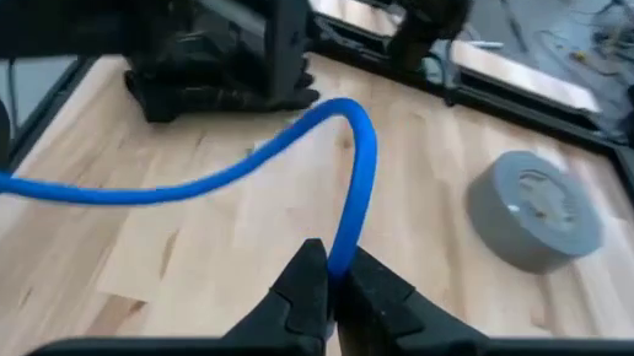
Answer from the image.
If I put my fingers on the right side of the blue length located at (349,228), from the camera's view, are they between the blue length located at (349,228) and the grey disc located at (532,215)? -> yes
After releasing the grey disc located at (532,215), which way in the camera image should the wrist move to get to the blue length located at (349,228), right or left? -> left
